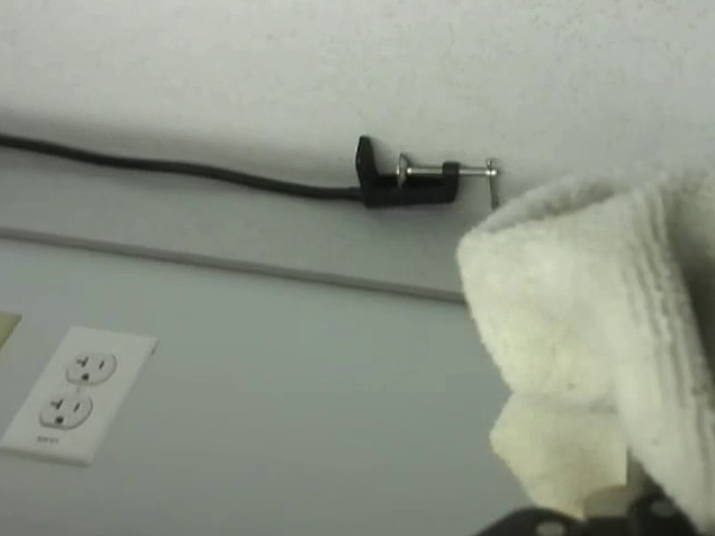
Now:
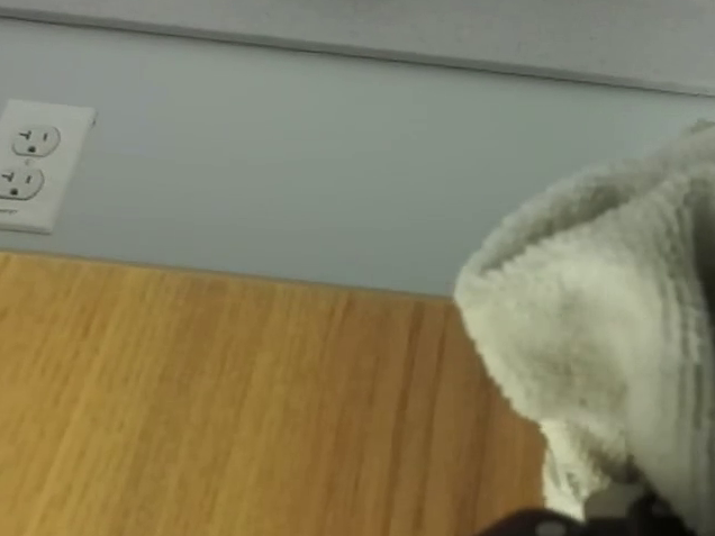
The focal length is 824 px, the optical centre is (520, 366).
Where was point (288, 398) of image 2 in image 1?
out of view
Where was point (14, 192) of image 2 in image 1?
[59, 420]
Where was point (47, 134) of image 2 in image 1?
[104, 362]
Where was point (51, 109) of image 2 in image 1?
[111, 337]
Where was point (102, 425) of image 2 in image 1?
out of view
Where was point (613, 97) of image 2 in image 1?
hidden
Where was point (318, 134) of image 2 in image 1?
[378, 371]
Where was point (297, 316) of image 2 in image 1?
out of view
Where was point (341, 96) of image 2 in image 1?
[404, 334]
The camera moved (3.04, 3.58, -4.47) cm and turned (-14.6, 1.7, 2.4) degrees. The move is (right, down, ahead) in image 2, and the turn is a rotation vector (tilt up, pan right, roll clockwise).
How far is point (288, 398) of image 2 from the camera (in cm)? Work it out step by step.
Same point in image 1: out of view, so can't triangulate
Depth ≈ 18.7 cm
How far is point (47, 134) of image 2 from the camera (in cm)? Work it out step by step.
Same point in image 1: (104, 362)
Lens distortion: small
Without the rotation = (104, 362) rotated by (14.6, -1.7, -2.4) degrees = (54, 165)
Disparity in y = 165 − 134 = 31 px
Pixels from centre = 165 − 366 = -201 px
Depth = (focal length × move down − pixels from centre × move ahead) / disparity = (824 × 3.58 − (-201) × (-4.47)) / 31 = (2949.92 − 898.47) / 31 = 2051.45 / 31 = 66.2 cm
